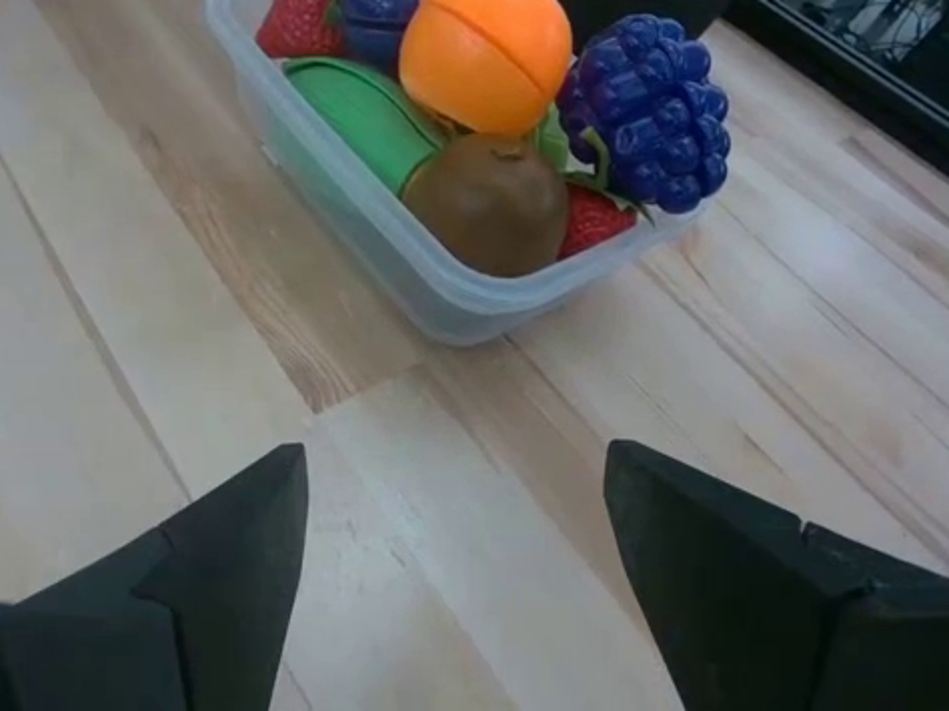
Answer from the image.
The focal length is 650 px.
on the wrist cam picture how far up or down is the brown kiwi from where the fingers aim The brown kiwi is 1.2 inches up.
Tell me the distance between the camera and the brown kiwi. Its depth is about 7.3 inches.
so is the brown kiwi left of the tool tip or what No
